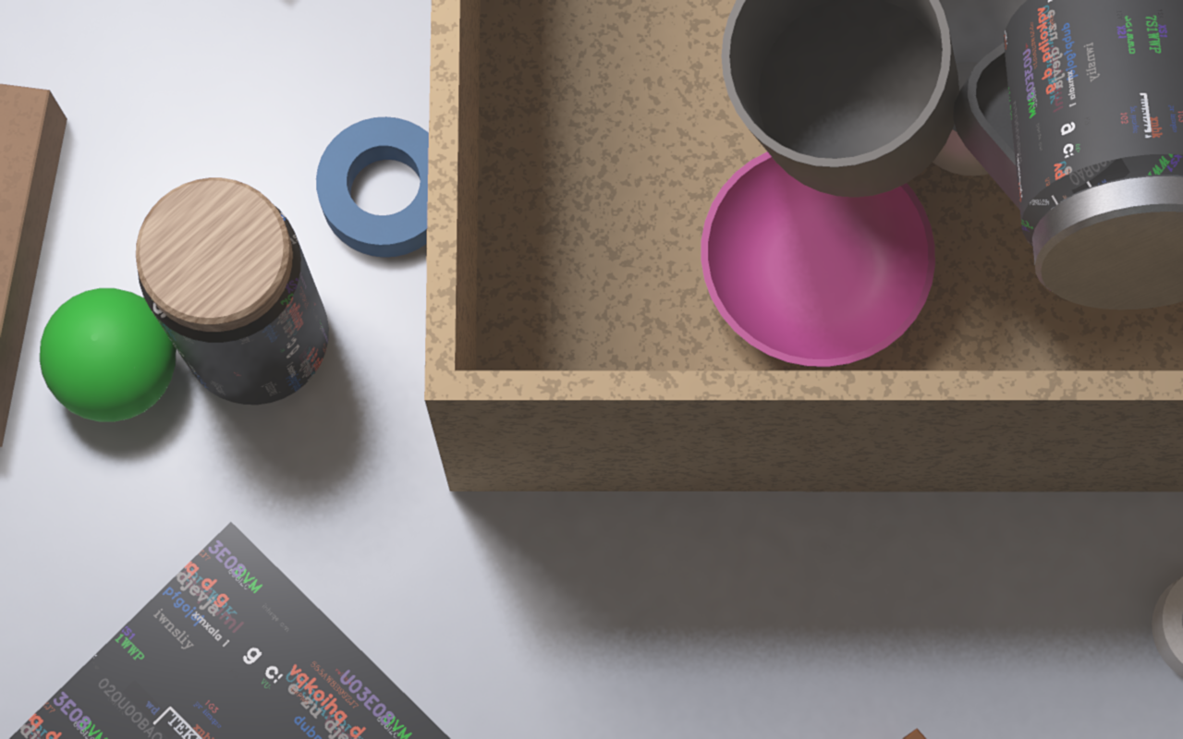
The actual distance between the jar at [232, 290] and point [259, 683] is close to 172 mm.
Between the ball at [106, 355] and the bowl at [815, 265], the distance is 305 mm.
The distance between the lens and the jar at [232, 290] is 897 mm.
